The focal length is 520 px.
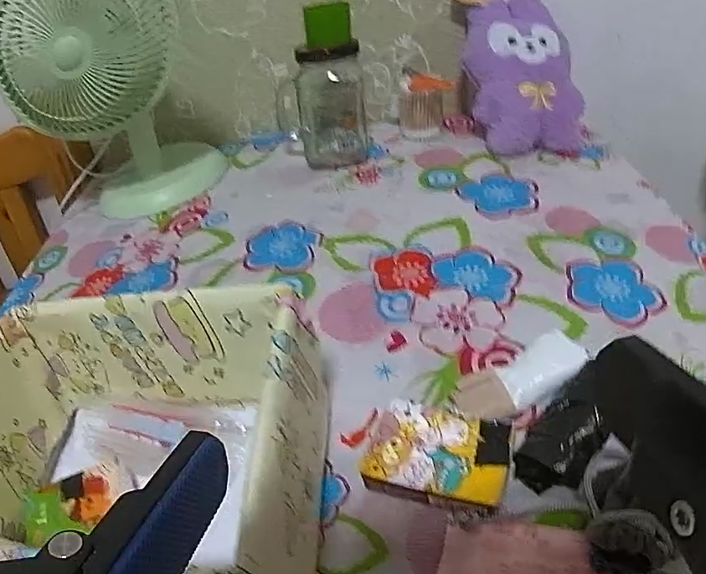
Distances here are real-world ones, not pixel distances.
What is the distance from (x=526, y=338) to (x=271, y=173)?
0.38 m

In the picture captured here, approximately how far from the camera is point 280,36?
627 mm

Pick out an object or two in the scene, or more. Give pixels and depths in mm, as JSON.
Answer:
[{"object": "green desk fan", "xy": [85, 63], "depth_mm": 413}, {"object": "green lid", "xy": [327, 26], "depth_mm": 503}]

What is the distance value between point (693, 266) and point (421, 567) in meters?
0.34

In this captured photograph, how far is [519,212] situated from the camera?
1.552ft

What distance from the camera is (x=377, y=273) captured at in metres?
0.42

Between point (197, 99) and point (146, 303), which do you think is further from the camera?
point (197, 99)

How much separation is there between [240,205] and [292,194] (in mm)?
58

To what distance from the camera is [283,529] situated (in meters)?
0.18

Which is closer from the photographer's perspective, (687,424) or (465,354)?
(687,424)

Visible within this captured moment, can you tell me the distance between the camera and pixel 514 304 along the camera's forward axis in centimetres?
37.1

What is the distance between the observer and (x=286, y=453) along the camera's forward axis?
0.657ft

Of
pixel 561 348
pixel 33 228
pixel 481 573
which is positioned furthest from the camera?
pixel 33 228

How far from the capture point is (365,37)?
0.63 metres

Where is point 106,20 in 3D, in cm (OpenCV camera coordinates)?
(-24.0, -24.3, 39.7)

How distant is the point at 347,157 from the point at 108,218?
0.994 feet

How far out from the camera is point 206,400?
0.30 meters

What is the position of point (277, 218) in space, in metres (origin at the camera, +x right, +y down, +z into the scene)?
(-0.077, -0.069, 0.517)
